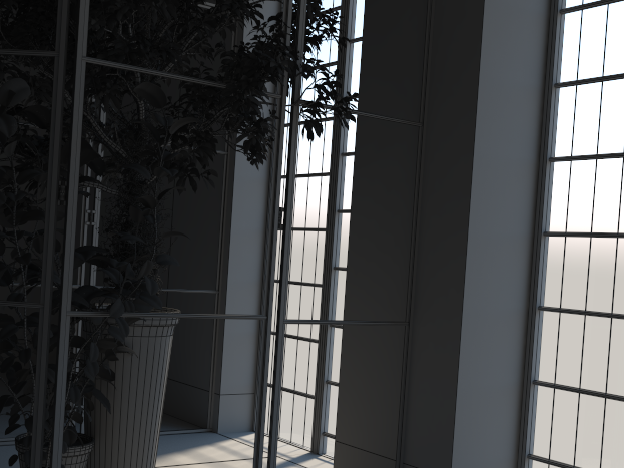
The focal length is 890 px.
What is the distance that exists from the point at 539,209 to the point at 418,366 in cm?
112

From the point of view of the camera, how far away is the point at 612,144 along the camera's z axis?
4825 mm

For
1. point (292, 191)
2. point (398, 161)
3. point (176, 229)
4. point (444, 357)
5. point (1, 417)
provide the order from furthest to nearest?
point (176, 229) → point (1, 417) → point (398, 161) → point (444, 357) → point (292, 191)

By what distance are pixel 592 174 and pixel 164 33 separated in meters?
2.68

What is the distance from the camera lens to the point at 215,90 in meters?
4.61

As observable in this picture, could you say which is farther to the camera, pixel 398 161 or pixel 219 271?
pixel 219 271

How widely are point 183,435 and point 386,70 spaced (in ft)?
10.7

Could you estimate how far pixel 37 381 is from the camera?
3814mm

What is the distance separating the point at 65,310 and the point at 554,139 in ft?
9.50

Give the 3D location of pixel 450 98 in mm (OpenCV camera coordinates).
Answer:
(761, -744, 4997)

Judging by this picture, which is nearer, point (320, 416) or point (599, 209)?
point (599, 209)

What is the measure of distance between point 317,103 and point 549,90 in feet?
4.65

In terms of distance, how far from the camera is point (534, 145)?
202 inches

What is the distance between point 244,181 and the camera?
717cm

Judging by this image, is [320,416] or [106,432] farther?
[320,416]

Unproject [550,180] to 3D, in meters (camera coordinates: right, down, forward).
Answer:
(1.35, -0.30, 5.12)

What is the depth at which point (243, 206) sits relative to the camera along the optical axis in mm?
7171

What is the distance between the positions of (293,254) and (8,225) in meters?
2.78

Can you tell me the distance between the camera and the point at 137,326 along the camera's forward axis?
15.9ft

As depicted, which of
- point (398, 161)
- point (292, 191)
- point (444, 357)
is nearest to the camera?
point (292, 191)

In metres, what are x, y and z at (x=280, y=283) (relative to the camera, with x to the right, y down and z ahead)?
(-0.16, 0.25, 4.55)

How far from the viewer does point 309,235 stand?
22.5ft

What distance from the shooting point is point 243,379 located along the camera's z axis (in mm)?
7194
